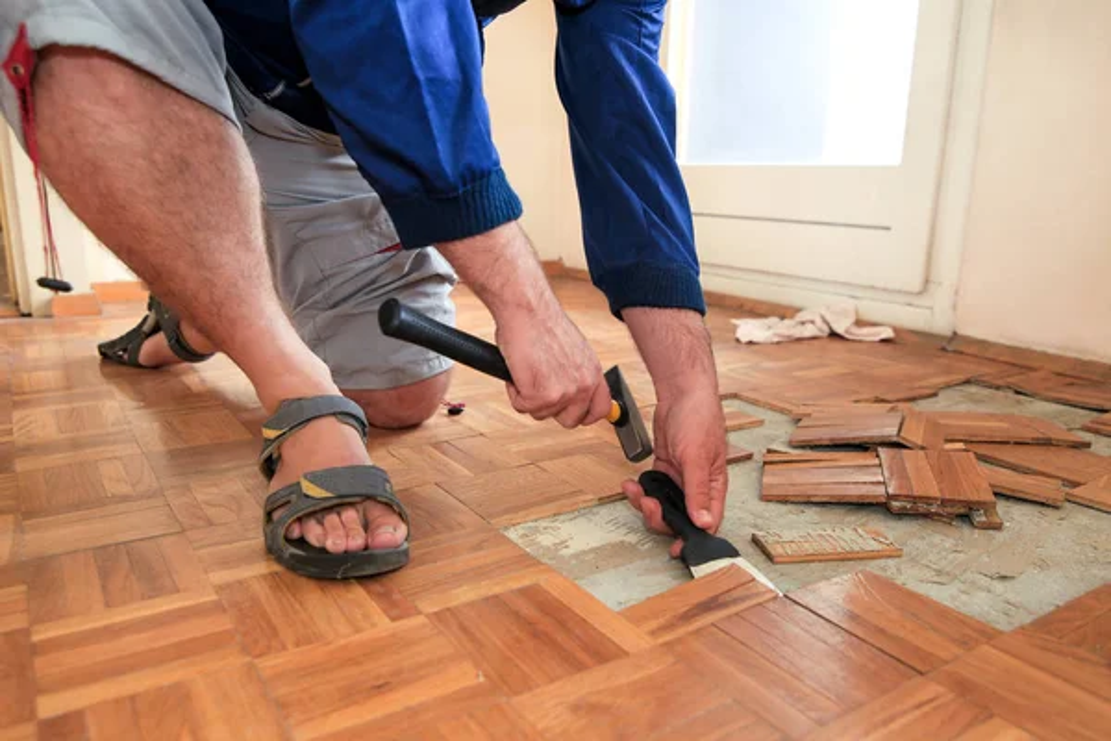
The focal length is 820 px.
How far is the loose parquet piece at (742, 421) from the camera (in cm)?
114.9
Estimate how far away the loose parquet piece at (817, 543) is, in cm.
73.5
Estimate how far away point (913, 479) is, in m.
0.853
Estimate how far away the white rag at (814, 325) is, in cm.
176.6
